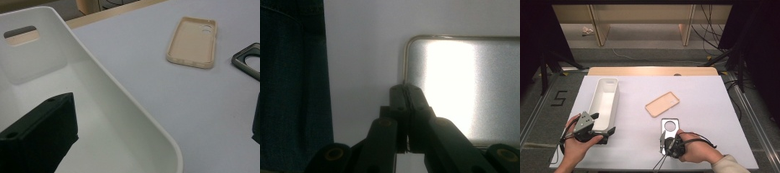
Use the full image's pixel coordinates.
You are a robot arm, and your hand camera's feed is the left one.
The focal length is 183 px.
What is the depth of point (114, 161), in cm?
19.0
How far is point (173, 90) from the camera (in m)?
0.266
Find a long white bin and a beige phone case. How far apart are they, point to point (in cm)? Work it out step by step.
Long white bin: pixel (111, 93), depth ≈ 16.7 cm
Beige phone case: pixel (192, 41), depth ≈ 36.4 cm
Gap across the image ≈ 15.3 cm
Depth gap = 36.4 − 16.7 = 19.7 cm
Total distance = √(gap across the image² + depth gap²) = √(15.3² + 19.7²) = 24.9 cm
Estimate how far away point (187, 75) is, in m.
0.292
